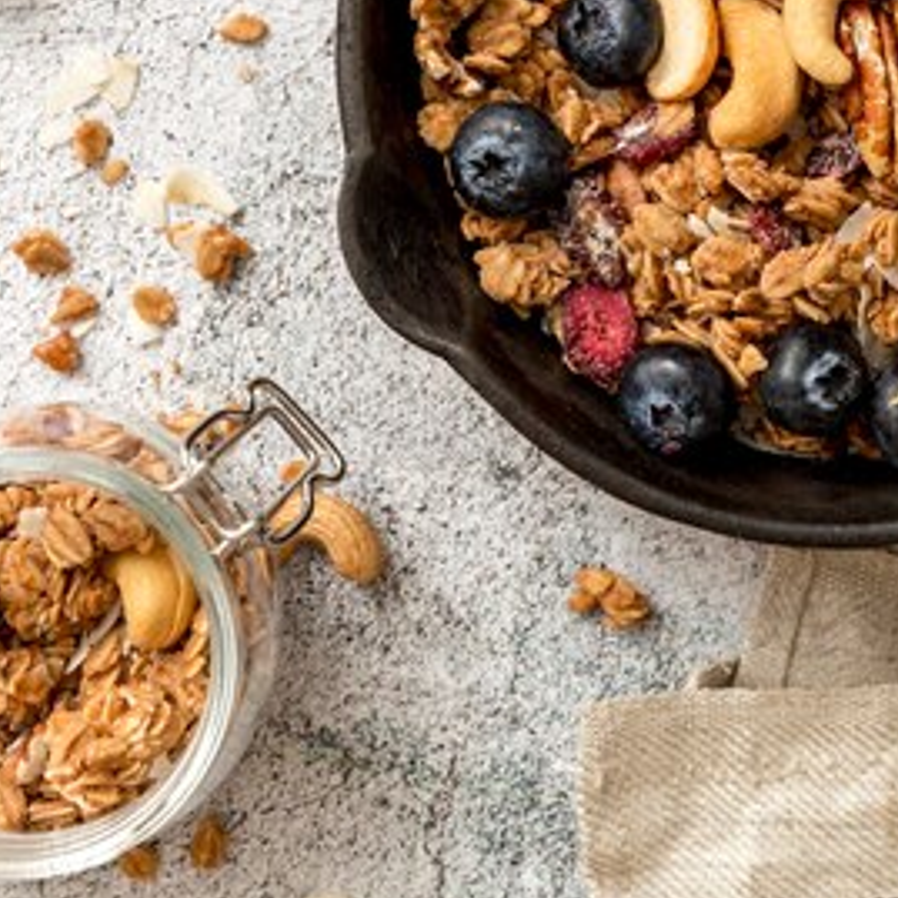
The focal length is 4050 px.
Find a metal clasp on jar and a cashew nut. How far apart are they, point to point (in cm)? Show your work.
Metal clasp on jar: pixel (228, 438), depth: about 61.5 cm
Cashew nut: pixel (756, 75), depth: about 60.7 cm
Difference across the image: about 9.7 cm
Depth difference = 61.5 - 60.7 = 0.8 cm
Total distance = sqrt(difference across the image^2 + depth difference^2) = sqrt(9.7^2 + 0.8^2) = 9.7 cm
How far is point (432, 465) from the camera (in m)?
0.65
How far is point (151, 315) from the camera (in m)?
0.65
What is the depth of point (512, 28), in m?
0.62
